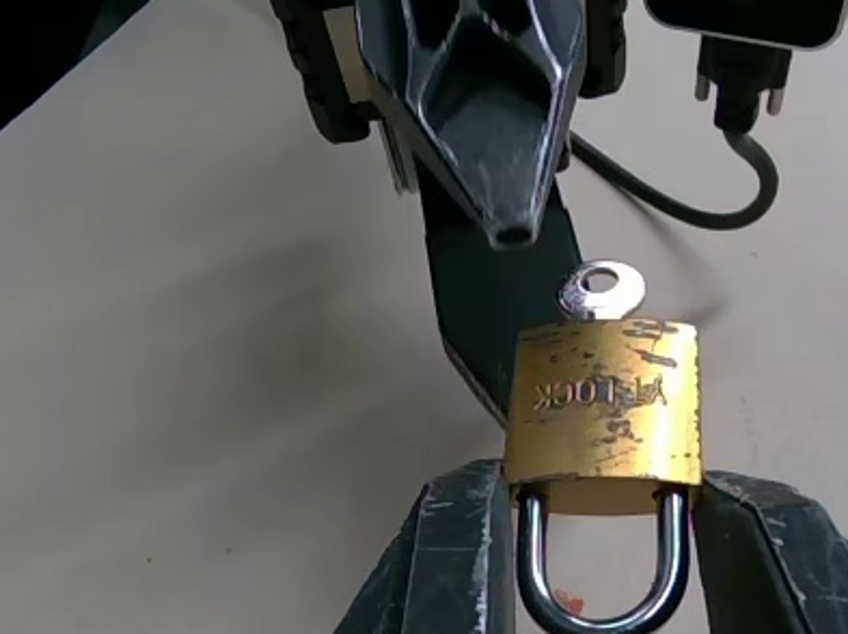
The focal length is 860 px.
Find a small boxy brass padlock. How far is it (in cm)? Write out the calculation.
Location: (605, 434)
Edges: (505, 456), (700, 456)
Size in the image = 700 - 505 = 195 px
Physical size ≈ 2.4 cm
Depth = focal length · physical size / size in the image = 860 · 2.4 / 195 = 10.6 cm
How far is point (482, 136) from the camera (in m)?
0.100
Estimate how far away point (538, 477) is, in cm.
9.9
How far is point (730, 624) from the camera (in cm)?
8.6
